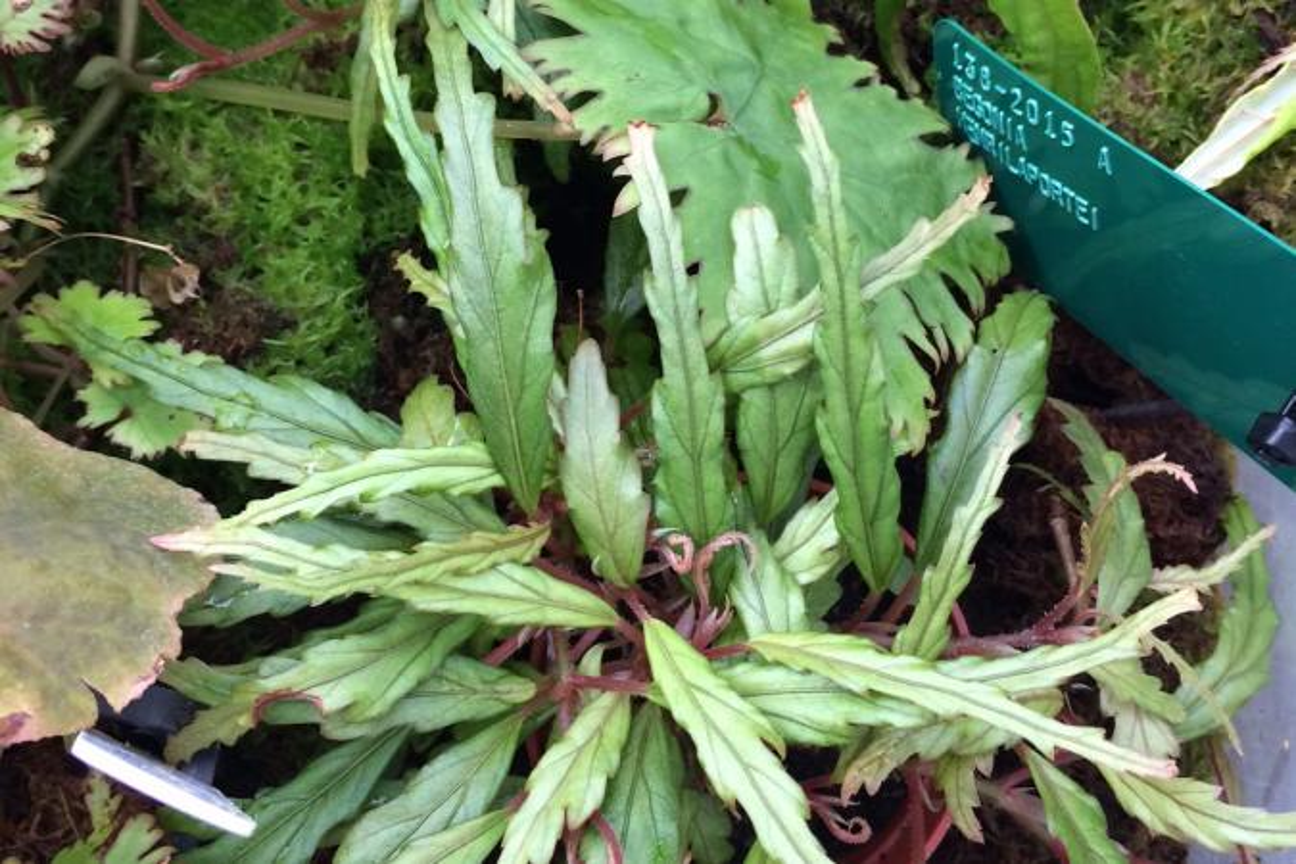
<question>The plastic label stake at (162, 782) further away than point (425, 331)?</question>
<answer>No.</answer>
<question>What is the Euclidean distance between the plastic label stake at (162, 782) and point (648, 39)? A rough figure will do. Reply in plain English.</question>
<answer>Taking depth into account, the plastic label stake at (162, 782) and point (648, 39) are 0.18 m apart.</answer>
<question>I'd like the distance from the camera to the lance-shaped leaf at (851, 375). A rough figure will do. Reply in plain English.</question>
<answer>The distance from the camera to the lance-shaped leaf at (851, 375) is 0.34 m.</answer>
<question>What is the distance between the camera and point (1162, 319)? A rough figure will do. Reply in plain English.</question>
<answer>The photo places point (1162, 319) at a depth of 0.38 m.</answer>
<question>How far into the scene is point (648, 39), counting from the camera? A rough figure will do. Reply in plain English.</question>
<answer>The camera sees point (648, 39) at a depth of 0.38 m.</answer>
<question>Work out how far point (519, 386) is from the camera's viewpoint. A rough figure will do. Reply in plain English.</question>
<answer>The distance from the camera to point (519, 386) is 0.35 m.</answer>
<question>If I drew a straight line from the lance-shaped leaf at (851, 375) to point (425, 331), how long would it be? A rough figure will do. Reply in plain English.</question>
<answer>The direct distance between the lance-shaped leaf at (851, 375) and point (425, 331) works out to 0.12 m.</answer>
